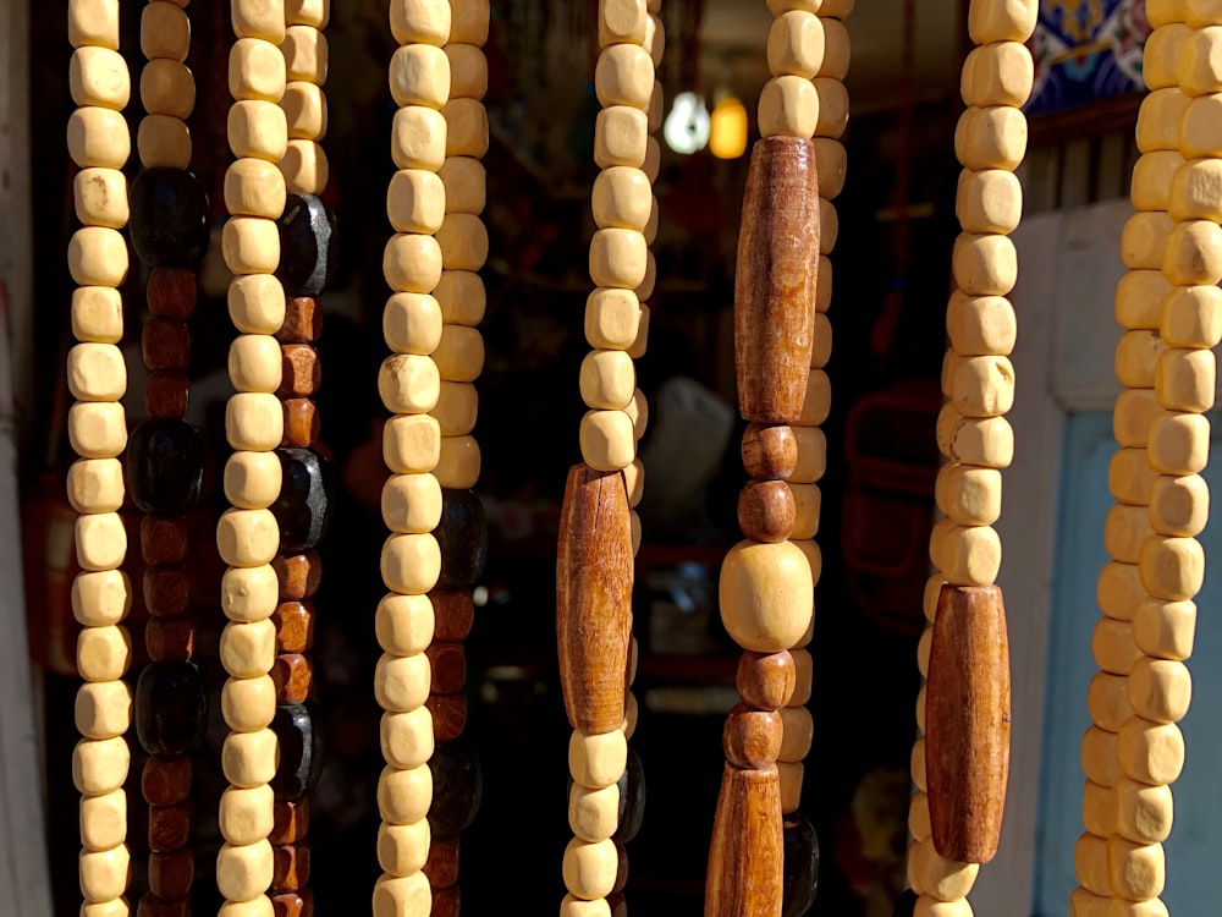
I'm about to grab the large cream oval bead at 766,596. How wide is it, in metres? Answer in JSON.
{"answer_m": 0.013}
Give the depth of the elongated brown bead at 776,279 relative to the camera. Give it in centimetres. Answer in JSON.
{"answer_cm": 19.6}
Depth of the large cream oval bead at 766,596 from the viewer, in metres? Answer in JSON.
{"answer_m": 0.199}
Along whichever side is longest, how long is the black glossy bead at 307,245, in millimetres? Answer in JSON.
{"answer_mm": 15}
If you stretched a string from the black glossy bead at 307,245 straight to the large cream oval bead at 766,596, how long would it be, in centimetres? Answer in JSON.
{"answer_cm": 8.8}
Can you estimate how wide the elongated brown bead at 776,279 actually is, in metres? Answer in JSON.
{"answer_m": 0.011}
